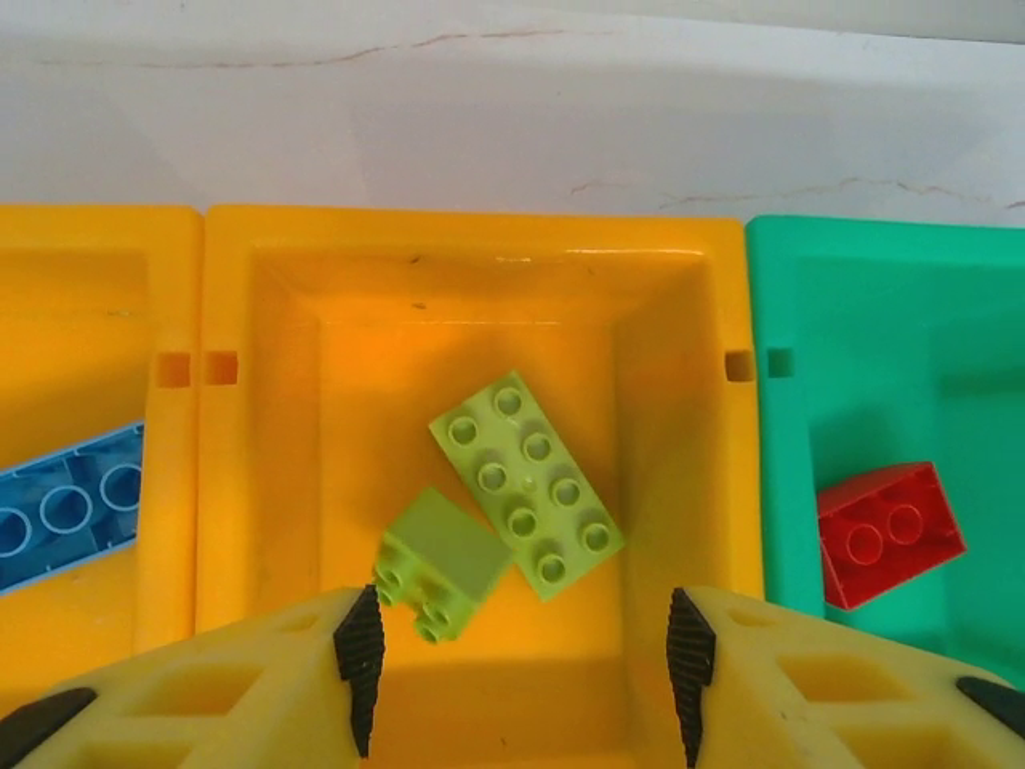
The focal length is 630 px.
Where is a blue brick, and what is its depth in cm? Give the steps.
Pixel: (64, 510)
Edges: (51, 455), (89, 559)
Span in the image = √((89 - 51)² + (559 - 455)²) = 111 px
True span ≈ 3.1 cm
Depth = focal length · true span / span in the image = 630 · 3.1 / 111 = 17.6 cm
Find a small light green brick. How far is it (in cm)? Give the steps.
Pixel: (436, 561)
Edges: (386, 528), (481, 604)
Span in the image = √((481 - 386)² + (604 - 528)²) = 122 px
True span ≈ 3.3 cm
Depth = focal length · true span / span in the image = 630 · 3.3 / 122 = 17.0 cm
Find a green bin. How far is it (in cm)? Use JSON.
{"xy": [897, 305], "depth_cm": 18.7}
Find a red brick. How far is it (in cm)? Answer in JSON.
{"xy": [889, 532], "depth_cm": 20.1}
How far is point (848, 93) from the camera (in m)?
0.242
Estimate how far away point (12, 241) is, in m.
0.125
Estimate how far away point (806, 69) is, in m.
0.240
